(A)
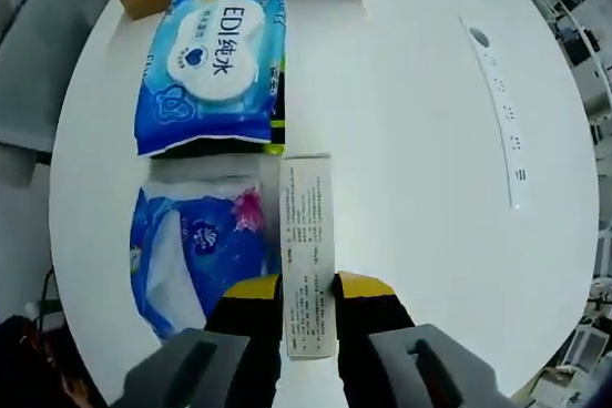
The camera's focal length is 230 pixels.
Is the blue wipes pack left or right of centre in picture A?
Left.
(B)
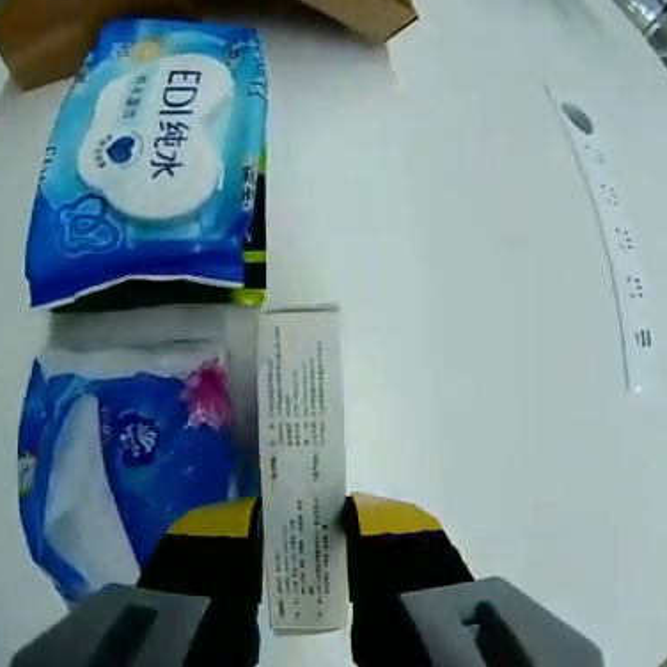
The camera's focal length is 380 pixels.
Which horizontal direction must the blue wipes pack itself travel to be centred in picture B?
Right.
